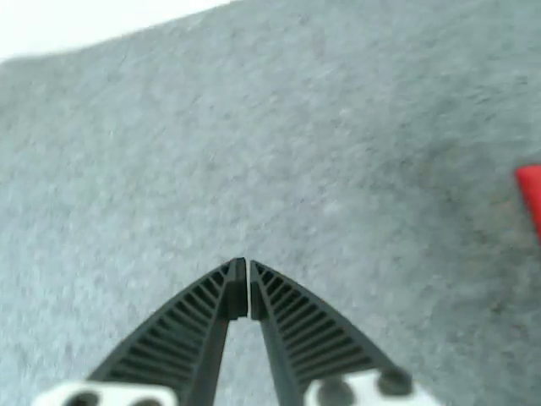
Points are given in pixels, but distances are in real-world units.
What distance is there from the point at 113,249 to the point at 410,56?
1.108 feet

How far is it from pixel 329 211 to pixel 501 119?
0.525 ft

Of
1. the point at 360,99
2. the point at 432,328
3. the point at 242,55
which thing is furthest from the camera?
the point at 242,55

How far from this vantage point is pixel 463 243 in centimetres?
30.1

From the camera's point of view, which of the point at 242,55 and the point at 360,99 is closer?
the point at 360,99

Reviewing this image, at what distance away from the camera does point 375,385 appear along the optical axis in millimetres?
74

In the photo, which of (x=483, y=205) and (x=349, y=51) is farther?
(x=349, y=51)

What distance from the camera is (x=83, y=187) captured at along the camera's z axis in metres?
0.41

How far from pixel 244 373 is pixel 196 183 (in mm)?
179

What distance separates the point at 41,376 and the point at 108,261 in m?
0.12

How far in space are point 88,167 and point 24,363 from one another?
205 mm

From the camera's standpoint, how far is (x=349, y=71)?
0.36 metres

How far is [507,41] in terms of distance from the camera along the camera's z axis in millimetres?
332

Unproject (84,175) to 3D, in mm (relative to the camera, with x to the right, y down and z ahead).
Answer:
(-198, -31, 412)

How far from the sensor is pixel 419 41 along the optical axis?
13.90 inches

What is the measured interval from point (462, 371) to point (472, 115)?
20.5 cm

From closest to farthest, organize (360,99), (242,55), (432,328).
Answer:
1. (432,328)
2. (360,99)
3. (242,55)

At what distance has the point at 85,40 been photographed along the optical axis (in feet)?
1.53

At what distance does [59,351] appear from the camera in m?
0.37

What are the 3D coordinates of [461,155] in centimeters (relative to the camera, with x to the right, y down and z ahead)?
(16.0, -4.0, 31.9)

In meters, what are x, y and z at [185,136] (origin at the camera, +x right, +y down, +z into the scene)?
(-0.086, -0.069, 0.392)

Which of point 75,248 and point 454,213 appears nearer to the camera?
point 454,213

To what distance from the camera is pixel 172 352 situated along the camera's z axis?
0.09 meters
